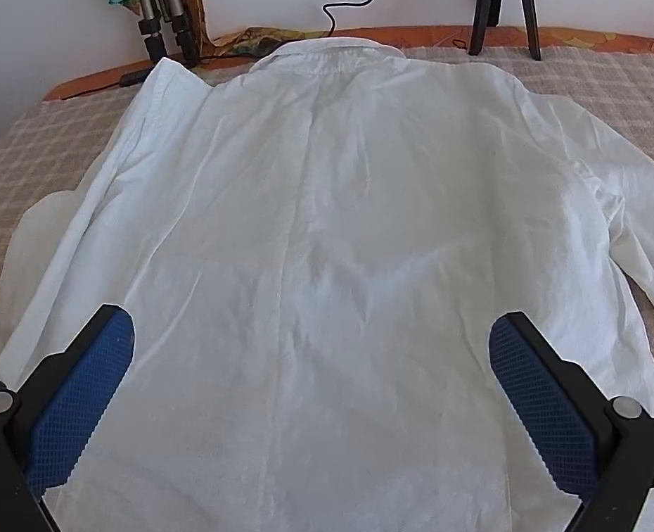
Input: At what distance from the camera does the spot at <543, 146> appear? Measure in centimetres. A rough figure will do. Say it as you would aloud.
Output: twenty-seven centimetres
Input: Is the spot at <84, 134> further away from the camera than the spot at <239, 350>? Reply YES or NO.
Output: YES
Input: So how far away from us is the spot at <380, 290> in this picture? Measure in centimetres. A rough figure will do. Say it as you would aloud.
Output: twenty-five centimetres
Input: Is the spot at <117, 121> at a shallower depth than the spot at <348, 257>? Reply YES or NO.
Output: NO
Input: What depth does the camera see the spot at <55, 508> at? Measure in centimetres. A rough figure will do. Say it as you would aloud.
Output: eighteen centimetres
